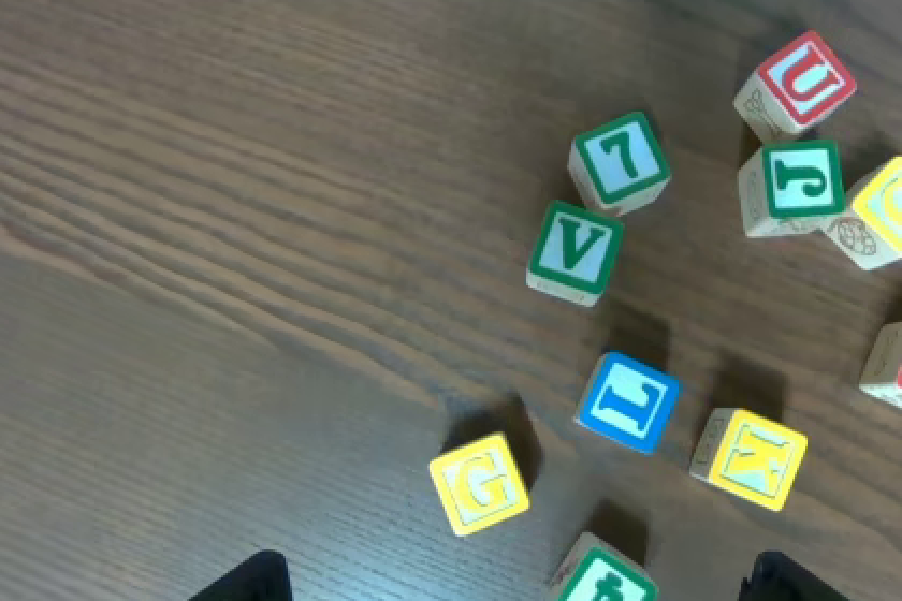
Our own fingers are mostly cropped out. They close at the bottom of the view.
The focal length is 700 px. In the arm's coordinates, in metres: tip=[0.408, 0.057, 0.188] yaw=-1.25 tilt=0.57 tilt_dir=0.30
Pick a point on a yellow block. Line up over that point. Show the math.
Yellow block: at (475, 473)
Going straight down, the gripper lands at: (500, 487)
Gap right in the picture ≈ -0.010 m
Gap up in the picture ≈ 0.005 m
Picture right, in the arm's axes = (cos(yaw), sin(yaw)) = (cos(-1.25), sin(-1.25)) = (0.315, -0.949)
Picture up, in the arm's axes = (-sin(yaw), cos(yaw)) = (0.949, 0.315)
Move = gap right × picture right + gap up × picture up = -0.010 × (0.315, -0.949) + 0.005 × (0.949, 0.315) = (0.002, 0.011) m
Goal = tip + move = (0.408, 0.057) + (0.002, 0.011) = (0.410, 0.068) m
Length of the move = √(0.002² + 0.011²) = 0.011 m
Already lined up (within 0.02 m)? 0.011 < 0.02, so yes
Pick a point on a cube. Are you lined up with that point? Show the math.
Cube: at (799, 84)
Going straight down, the gripper lands at: (500, 487)
Gap right in the picture ≈ 0.114 m
Gap up in the picture ≈ 0.157 m
Picture right, in the arm's axes = (cos(yaw), sin(yaw)) = (cos(-1.25), sin(-1.25)) = (0.315, -0.949)
Picture up, in the arm's axes = (-sin(yaw), cos(yaw)) = (0.949, 0.315)
Move = gap right × picture right + gap up × picture up = 0.114 × (0.315, -0.949) + 0.157 × (0.949, 0.315) = (0.185, -0.059) m
Goal = tip + move = (0.408, 0.057) + (0.185, -0.059) = (0.593, -0.002) m
Length of the move = √(0.185² + (-0.059)²) = 0.194 m
Lined up (within 0.02 m)? 0.194 ≥ 0.02, so no
